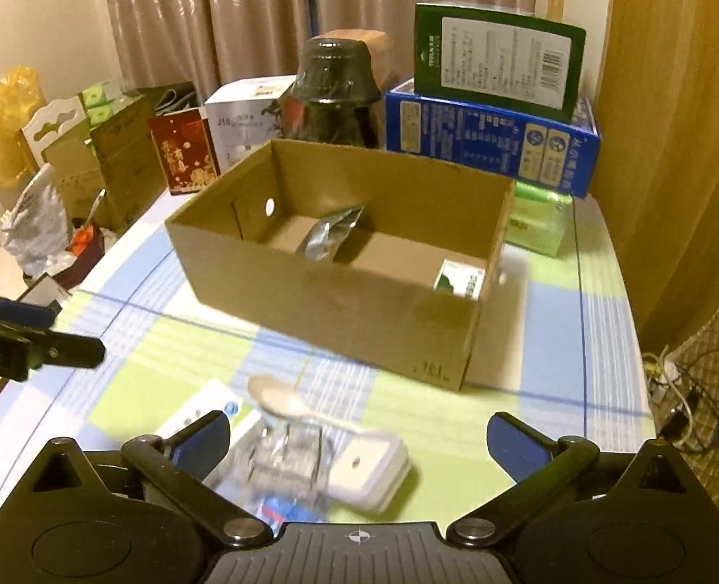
Input: Determine the distance from the light green box seen at 539,218 to the point at 355,79. I need it in centimetres. No need to be exact.
Output: 29 centimeters
Input: What distance separates the light green box seen at 539,218 from the camera (centimetres)? No need to be exact.
Output: 47 centimeters
Input: Please compute the straight-line distance between the point at 327,91 and the small white flat case seen at 368,469. I need it in centimetres. No need to be exact.
Output: 43 centimeters
Input: Checking: how far is the small white flat case seen at 368,469 from my camera right now (centimetres)? No need to be exact.
Output: 27 centimeters
Input: How far does the point at 71,282 lie from the point of view of this shot (centimetres)? No need to be exact.
Output: 87 centimeters
Input: how far away is the point at 122,370 from the camera in this shot
I need it in centimetres. No need to be exact.
Output: 40 centimeters
Input: Now find how far the point at 170,270 is from the point at 527,396. I need it in centimetres. No need to be exact.
Output: 48 centimeters
Input: whats closer to the camera the point at 527,396 or the point at 170,270
Output: The point at 527,396
